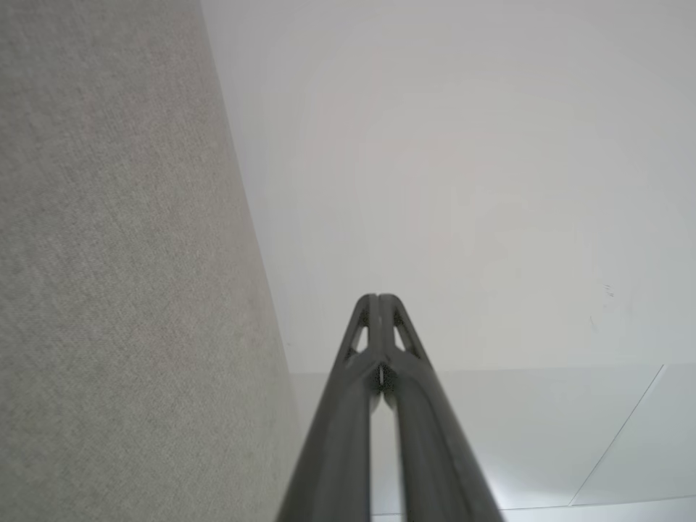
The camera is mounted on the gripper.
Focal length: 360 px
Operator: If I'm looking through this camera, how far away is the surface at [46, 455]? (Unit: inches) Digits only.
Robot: 6.3
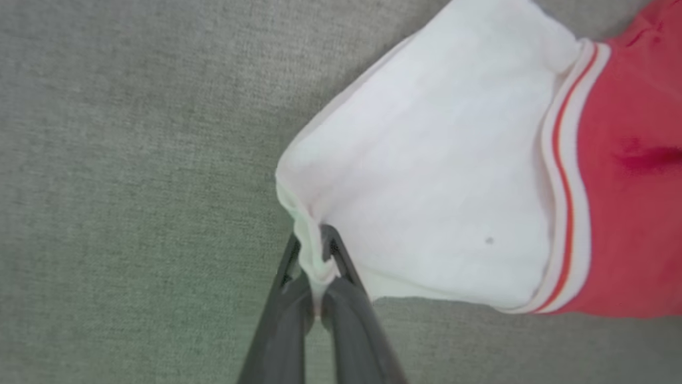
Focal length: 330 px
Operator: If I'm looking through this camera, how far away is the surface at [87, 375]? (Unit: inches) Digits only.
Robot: 4.4
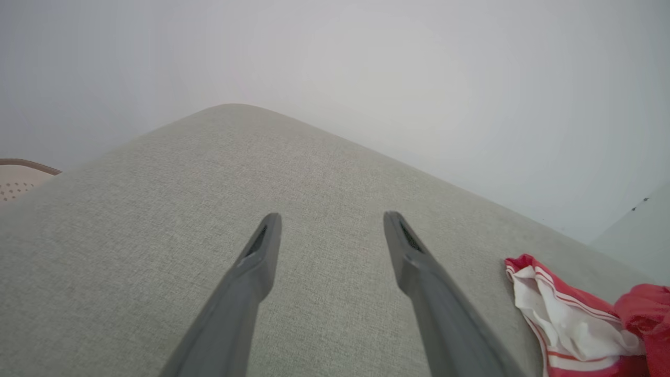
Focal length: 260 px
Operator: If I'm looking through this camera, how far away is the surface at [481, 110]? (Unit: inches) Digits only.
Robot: 23.0
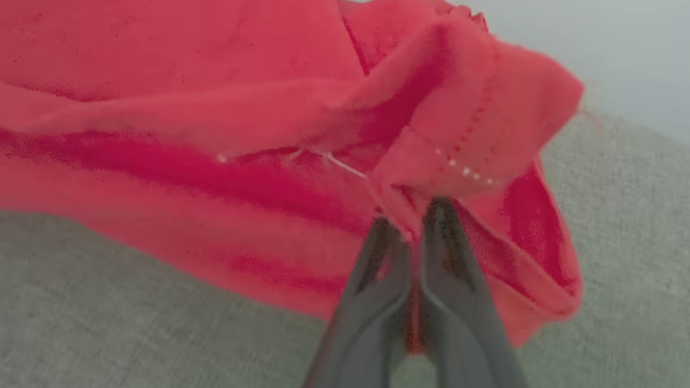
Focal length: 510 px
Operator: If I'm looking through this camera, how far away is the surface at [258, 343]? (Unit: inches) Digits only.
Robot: 6.8
